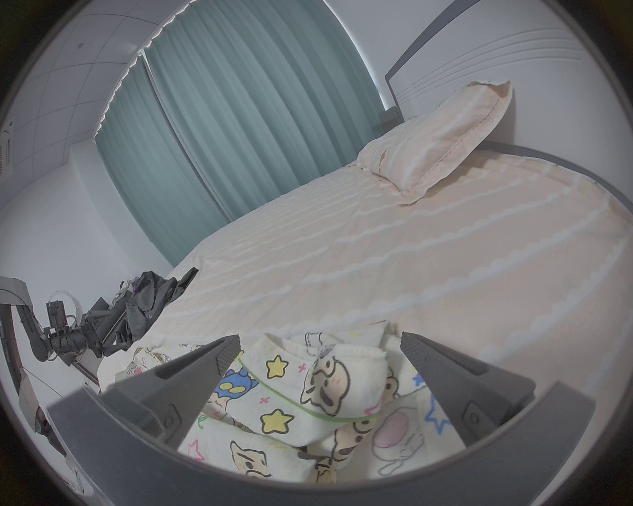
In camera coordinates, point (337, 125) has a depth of 46 in.
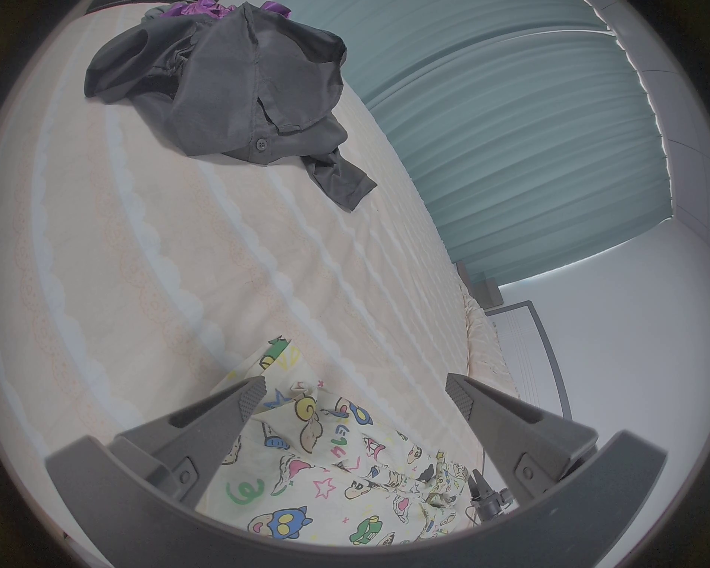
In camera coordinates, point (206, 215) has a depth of 5 in.
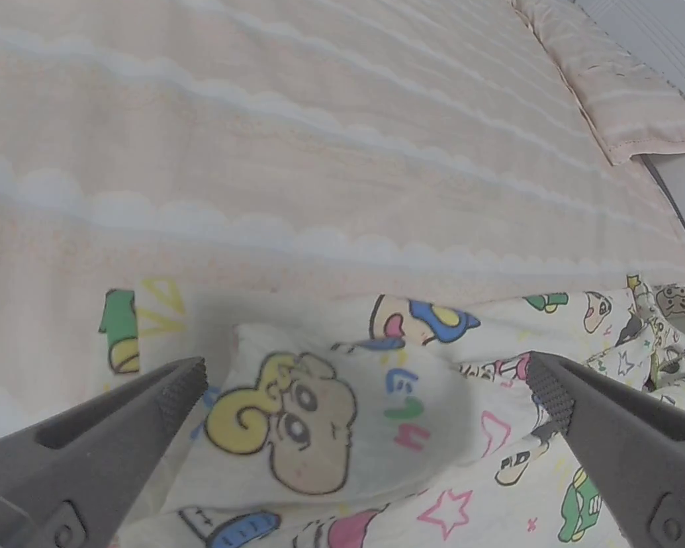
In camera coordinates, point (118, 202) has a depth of 5 in.
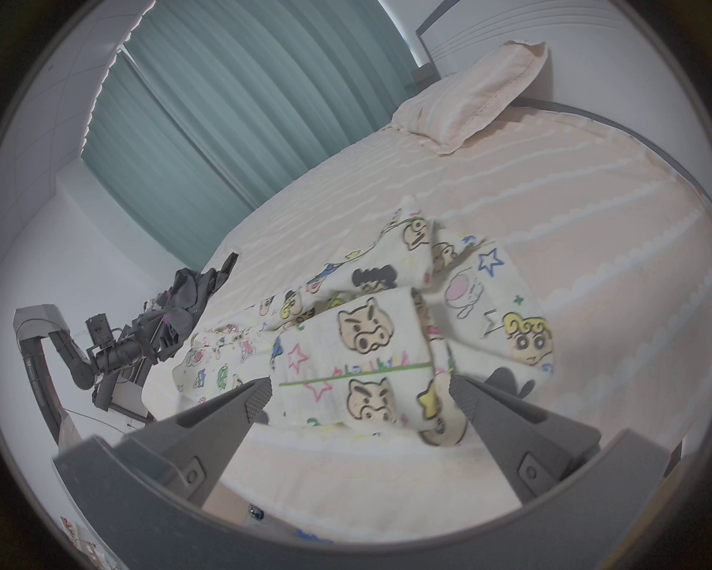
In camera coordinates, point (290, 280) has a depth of 13 in.
